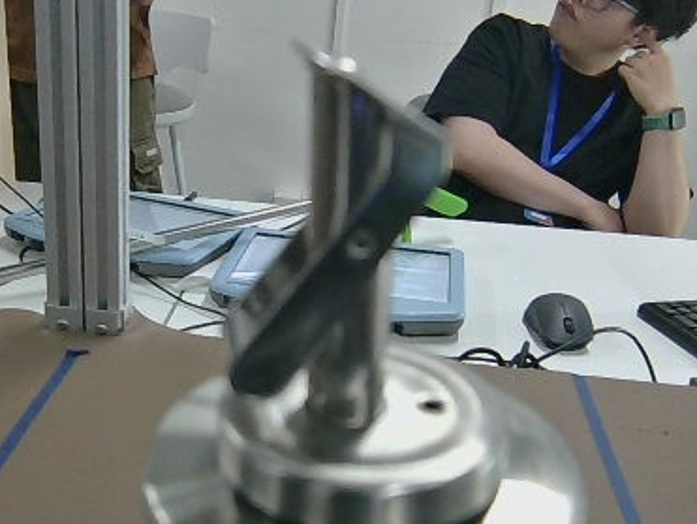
Prompt: I'd like the distance from the camera to pixel [391, 151]. I need it in centimeters.
Response: 17.3 centimetres from the camera.

Prompt: Identify the one closer to the camera: pixel [607, 169] or pixel [168, 365].
Response: Pixel [168, 365] is closer.

Prompt: What depth would a depth sensor at the camera report for pixel [481, 17], in centimeters?
Response: It's about 246.2 centimetres away.

Prompt: Find the depth of pixel [645, 8]. I need it in centimeters.
Response: Close to 151.5 centimetres.

